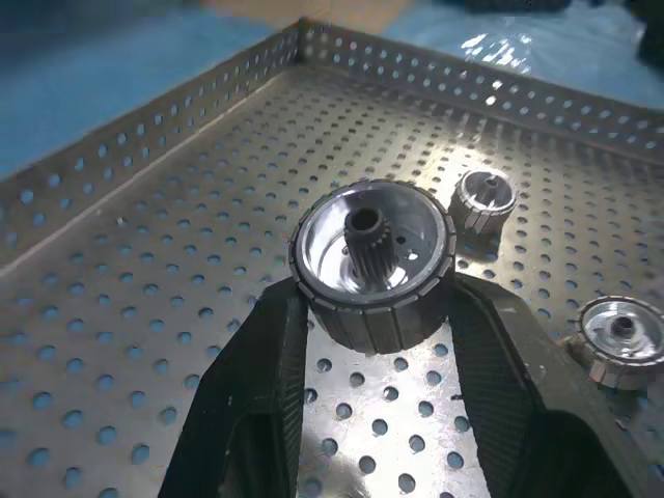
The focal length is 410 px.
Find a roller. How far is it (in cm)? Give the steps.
Pixel: (371, 272)
Endpoints: (372, 181), (372, 353)
Span in the image = 353 - 181 = 172 px
Physical span ≈ 4.3 cm
Depth = focal length * physical span / span in the image = 410 * 4.3 / 172 = 10.2 cm
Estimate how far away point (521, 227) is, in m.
0.245
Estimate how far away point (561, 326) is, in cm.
19.3
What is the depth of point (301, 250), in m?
0.098
